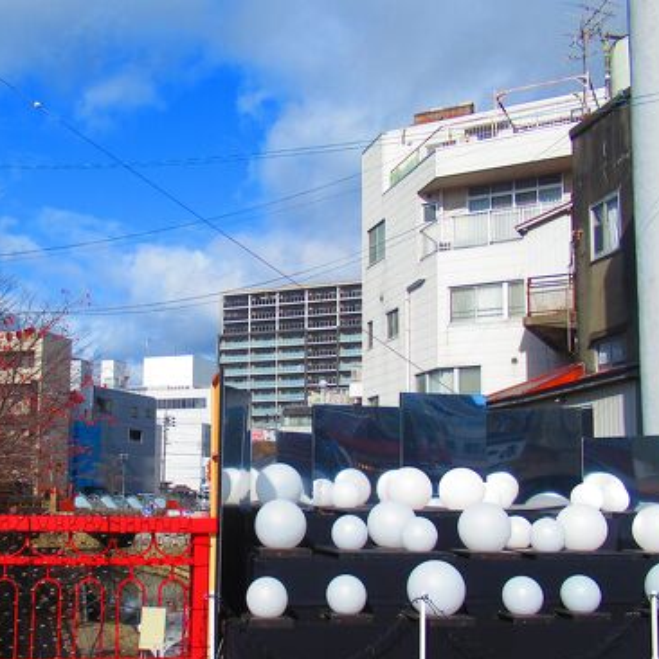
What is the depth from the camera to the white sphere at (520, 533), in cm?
779.7
